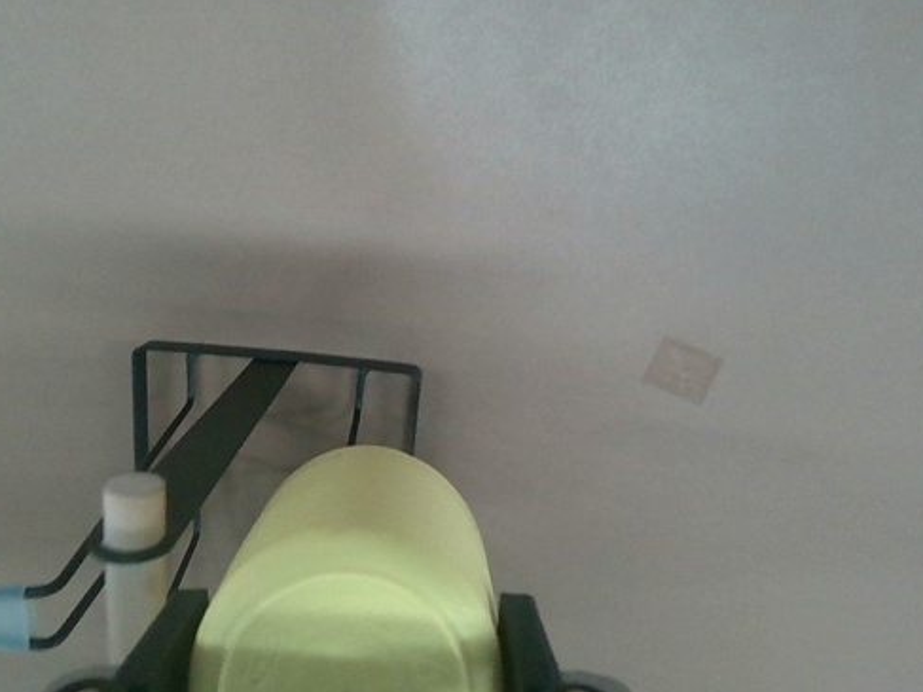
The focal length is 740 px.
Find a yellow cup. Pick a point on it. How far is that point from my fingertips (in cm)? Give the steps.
Where the fingertips would meet: pixel (358, 628), depth ~ 16.4 cm
Yellow cup: pixel (345, 660), depth ~ 13.0 cm
Ahead = object depth - fingertip depth = 13.0 - 16.4 = -3.4 cm
Right of the fingertips ~ 0.0 cm
Down from the fingertips ~ -0.6 cm
Distance = sqrt(ahead**2 + right**2 + down**2) = sqrt((-3.4)**2 + 0.0**2 + (-0.6)**2) = 3.5 cm
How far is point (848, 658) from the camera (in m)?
0.36
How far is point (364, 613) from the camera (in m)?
0.13
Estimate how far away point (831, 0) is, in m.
0.29
